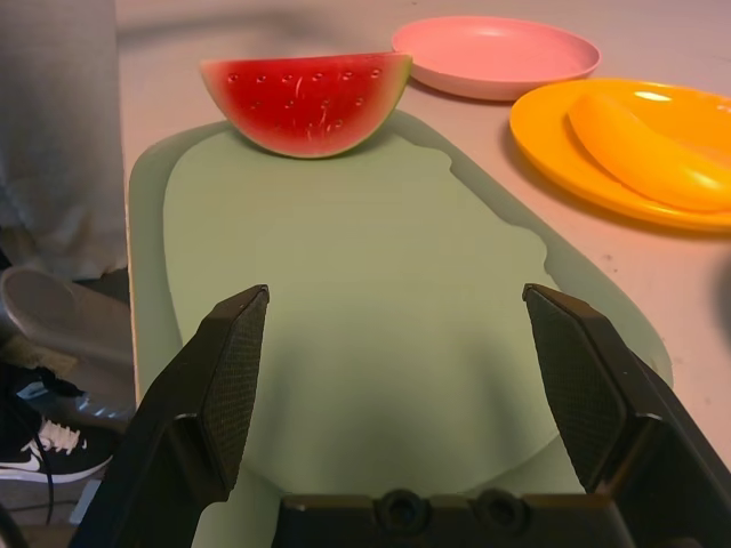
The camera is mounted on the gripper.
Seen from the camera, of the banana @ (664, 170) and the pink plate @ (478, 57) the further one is the pink plate.
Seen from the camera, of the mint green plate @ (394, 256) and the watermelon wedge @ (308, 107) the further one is the watermelon wedge.
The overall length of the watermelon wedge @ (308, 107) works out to 110 mm.
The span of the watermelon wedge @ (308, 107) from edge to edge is 59 mm.
